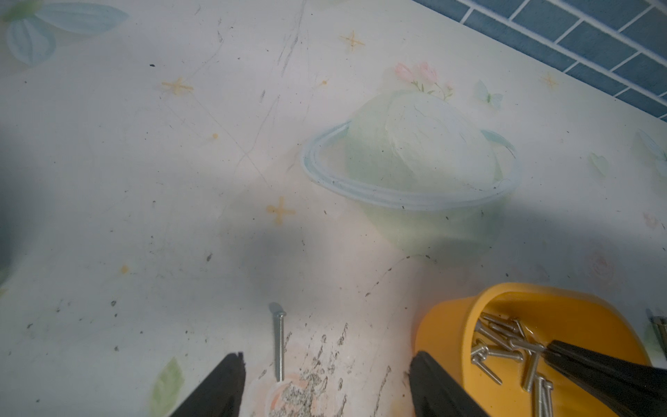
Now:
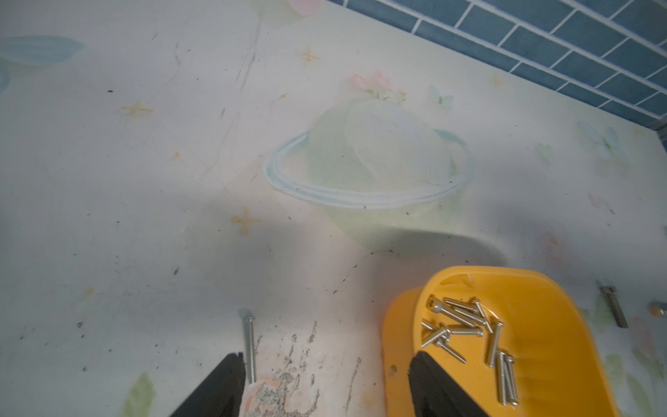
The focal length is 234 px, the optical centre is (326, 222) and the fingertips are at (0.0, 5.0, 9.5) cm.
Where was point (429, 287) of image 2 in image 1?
[479, 305]
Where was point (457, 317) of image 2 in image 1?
[495, 338]
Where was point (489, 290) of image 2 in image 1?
[533, 310]
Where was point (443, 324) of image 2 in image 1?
[481, 341]
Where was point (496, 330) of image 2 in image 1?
[536, 353]
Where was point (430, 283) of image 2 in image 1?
[481, 299]
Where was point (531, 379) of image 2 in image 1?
[571, 410]
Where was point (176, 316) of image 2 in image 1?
[207, 304]
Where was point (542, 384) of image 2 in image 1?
[582, 414]
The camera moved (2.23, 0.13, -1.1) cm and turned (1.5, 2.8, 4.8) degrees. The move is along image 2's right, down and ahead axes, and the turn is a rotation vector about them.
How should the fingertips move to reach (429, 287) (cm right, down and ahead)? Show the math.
Match in image 1: (479, 305)
Lens distortion: small
Without the rotation = (479, 305) rotated by (-1.5, -2.8, -4.8) degrees = (471, 297)
Parallax in x = 471 - 429 = 42 px
Pixels from centre = 471 - 326 = 145 px
Depth = (focal length * move right - pixels from centre * move ahead) / parallax = (234 * 2.23 - 145 * (-1.1)) / 42 = (521.82 - (-159.5)) / 42 = 681.32 / 42 = 16.2 cm
Right of the camera: about 7.2 cm
Down from the camera: about 4.2 cm
Offset = (right, down, depth) - fingertips = (7.2, 4.2, 16.2) - (0.0, 5.0, 9.5) = (7.2, -0.8, 6.7) cm
Would the fingertips close on that exact spot? no
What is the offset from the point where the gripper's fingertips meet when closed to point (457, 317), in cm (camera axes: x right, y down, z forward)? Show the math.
Match in image 1: (495, 338)
Lens distortion: small
Without the rotation = (495, 338) rotated by (-1.5, -2.8, -4.8) degrees = (489, 328)
Parallax in x = 489 - 457 = 32 px
Pixels from centre = 489 - 326 = 163 px
Depth = (focal length * move right - pixels from centre * move ahead) / parallax = (234 * 2.23 - 163 * (-1.1)) / 32 = (521.82 - (-179.3)) / 32 = 701.12 / 32 = 21.9 cm
Right of the camera: about 12.3 cm
Down from the camera: about 8.2 cm
Offset = (right, down, depth) - fingertips = (12.3, 8.2, 21.9) - (0.0, 5.0, 9.5) = (12.3, 3.2, 12.4) cm
Would the fingertips close on that exact spot? no
